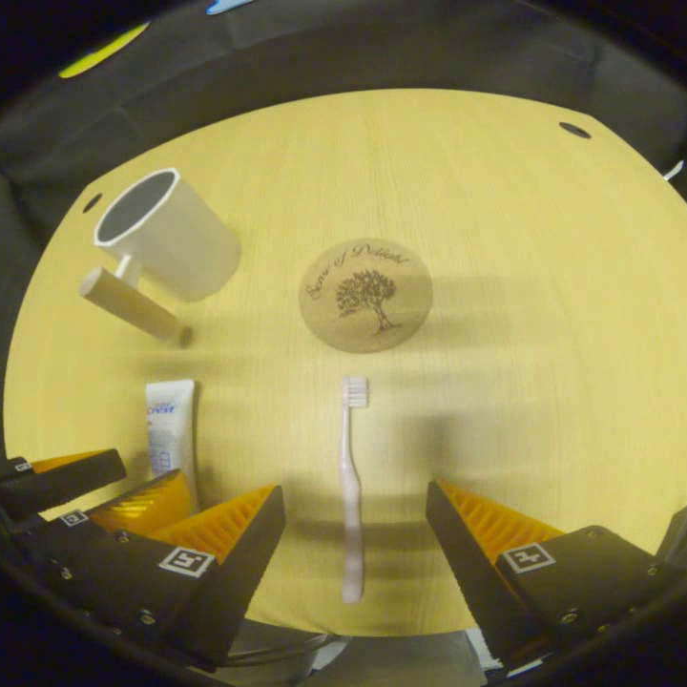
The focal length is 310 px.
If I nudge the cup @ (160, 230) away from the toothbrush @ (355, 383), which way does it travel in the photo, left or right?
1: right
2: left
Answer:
2: left
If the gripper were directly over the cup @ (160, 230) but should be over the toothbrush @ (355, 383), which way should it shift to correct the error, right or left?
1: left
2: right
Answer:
2: right
